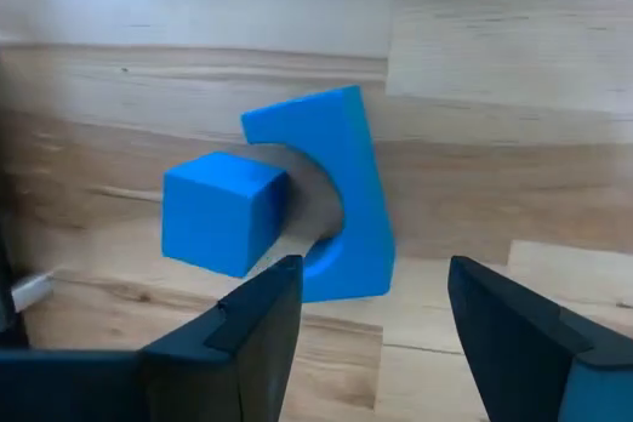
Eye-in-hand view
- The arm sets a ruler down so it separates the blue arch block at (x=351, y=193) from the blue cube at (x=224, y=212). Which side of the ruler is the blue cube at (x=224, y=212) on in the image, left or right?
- left
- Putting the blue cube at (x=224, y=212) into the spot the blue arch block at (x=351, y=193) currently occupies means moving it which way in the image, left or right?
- right
